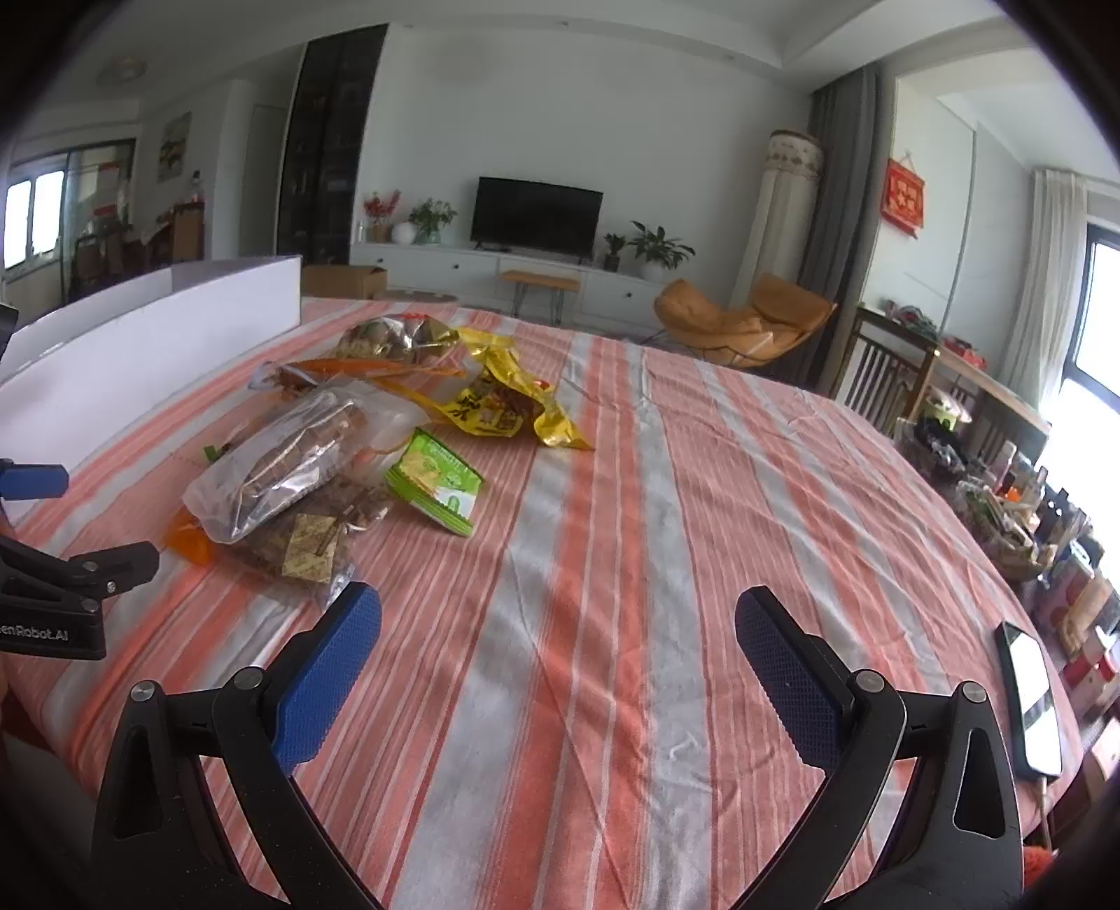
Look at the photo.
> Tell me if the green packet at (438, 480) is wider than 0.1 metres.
nope
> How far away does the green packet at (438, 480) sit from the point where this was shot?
Depth: 0.238 metres.
